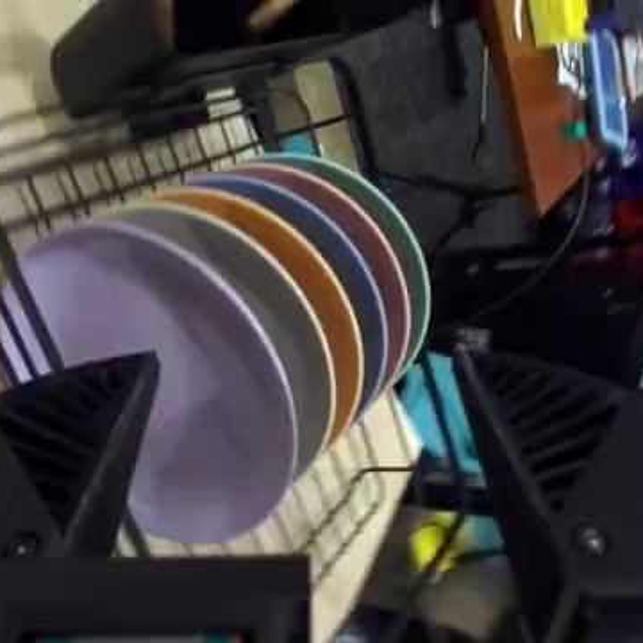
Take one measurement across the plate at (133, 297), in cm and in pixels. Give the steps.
Physical span ≈ 15.6 cm
Edges: (107, 221), (249, 530)
Span in pixels = √((249 − 107)² + (530 − 221)²) = 340 px
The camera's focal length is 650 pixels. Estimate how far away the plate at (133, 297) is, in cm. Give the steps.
Distance from the camera = focal length × physical span ÷ span in pixels = 650 × 15.6 ÷ 340 = 29.8 cm
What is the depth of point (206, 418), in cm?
30.3
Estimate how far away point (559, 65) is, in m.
1.647
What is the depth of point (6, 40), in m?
0.375
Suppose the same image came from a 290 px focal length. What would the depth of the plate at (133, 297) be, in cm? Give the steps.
Distance from the camera = focal length × physical span ÷ span in pixels = 290 × 15.6 ÷ 340 = 13.3 cm
